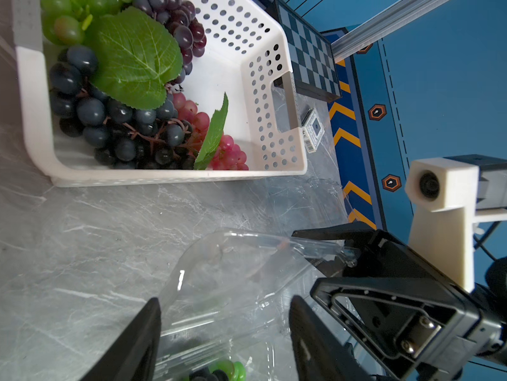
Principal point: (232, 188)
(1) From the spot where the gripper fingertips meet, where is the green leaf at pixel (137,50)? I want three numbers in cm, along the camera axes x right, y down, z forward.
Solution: (-7.1, -15.2, 7.4)
